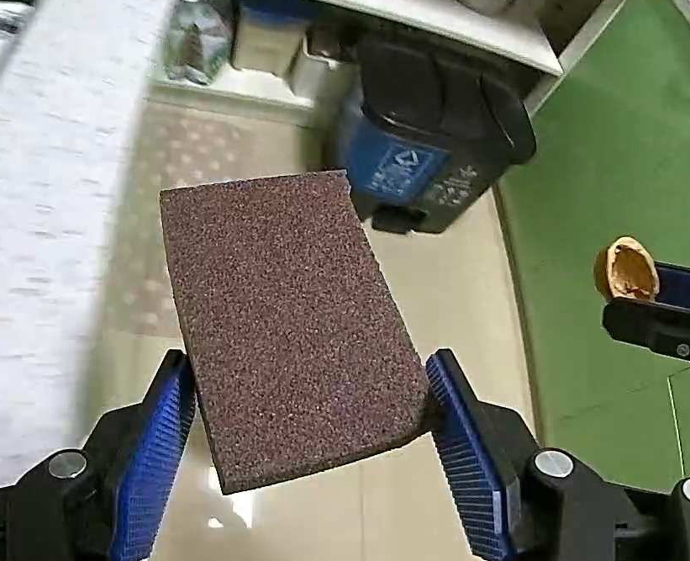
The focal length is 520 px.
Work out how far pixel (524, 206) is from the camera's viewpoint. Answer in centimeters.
About 128.5cm
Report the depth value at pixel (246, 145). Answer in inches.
About 46.9in
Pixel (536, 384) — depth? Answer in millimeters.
About 1173mm
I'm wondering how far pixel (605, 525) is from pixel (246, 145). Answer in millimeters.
About 1210mm
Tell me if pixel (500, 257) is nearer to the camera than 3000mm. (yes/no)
Yes
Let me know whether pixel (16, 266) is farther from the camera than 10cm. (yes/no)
Yes
